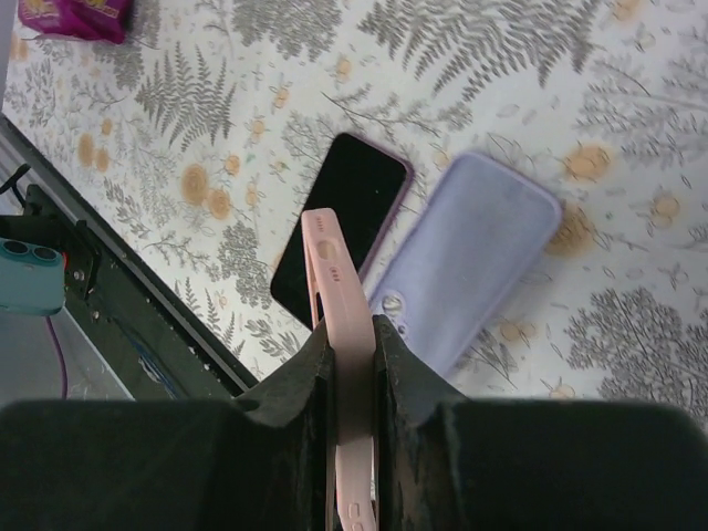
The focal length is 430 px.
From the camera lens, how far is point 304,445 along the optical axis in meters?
0.058

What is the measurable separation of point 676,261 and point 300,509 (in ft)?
0.765

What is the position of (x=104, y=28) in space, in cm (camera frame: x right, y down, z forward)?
(-25.8, -24.6, 43.6)

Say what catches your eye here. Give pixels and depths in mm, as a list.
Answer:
- pink case [330, 260]: 141 mm

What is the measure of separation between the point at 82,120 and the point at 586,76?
21.84 inches

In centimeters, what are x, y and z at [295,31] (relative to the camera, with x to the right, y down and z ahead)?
(-4.9, -18.8, 33.9)

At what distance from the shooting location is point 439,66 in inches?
10.97

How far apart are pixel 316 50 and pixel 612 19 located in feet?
0.653

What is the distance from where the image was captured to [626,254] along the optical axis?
23.1 centimetres

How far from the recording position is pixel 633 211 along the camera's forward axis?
228 mm

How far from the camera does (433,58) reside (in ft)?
0.920

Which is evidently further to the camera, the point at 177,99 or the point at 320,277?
the point at 177,99

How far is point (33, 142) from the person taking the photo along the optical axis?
1.982ft

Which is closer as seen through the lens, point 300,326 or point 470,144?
point 470,144

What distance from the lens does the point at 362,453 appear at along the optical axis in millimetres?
122

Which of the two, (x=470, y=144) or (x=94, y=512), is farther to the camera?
(x=470, y=144)

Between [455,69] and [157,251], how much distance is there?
35.1 cm

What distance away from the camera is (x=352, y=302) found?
0.124m
